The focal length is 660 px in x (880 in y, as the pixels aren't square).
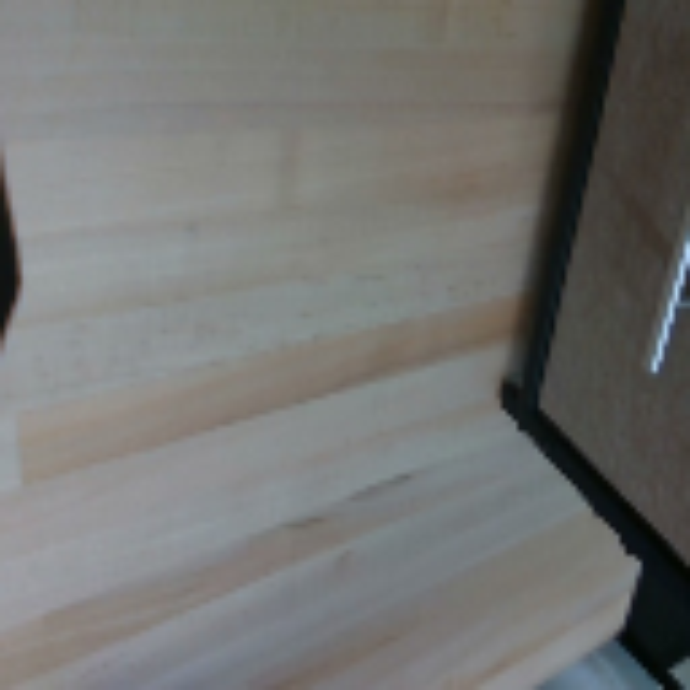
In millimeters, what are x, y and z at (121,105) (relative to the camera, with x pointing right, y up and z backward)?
(-106, 84, -317)

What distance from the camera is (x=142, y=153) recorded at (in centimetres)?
32.9

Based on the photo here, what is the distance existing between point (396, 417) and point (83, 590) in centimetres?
23.7

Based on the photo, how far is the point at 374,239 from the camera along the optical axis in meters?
0.44

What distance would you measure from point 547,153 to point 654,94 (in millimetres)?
80

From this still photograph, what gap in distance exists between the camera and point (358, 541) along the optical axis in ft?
1.78

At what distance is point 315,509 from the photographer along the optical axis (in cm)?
49.8

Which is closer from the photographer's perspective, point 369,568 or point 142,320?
point 142,320

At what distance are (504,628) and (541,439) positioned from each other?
24.9 cm

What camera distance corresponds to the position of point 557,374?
54.0cm

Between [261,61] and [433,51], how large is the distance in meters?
0.12

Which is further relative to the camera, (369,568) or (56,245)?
(369,568)

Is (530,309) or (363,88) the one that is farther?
(530,309)

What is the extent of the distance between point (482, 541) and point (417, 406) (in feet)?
0.57

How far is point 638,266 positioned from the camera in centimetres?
47.1

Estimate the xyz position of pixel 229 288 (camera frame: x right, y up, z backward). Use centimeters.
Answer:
(-6.7, 2.4, -38.6)

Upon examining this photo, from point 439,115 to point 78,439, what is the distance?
26.5 cm

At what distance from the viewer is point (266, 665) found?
0.53 meters

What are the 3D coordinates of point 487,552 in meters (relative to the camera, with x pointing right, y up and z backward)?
(0.140, -0.154, -0.657)

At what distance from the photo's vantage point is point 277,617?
1.689ft

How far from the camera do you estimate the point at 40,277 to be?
0.32 m
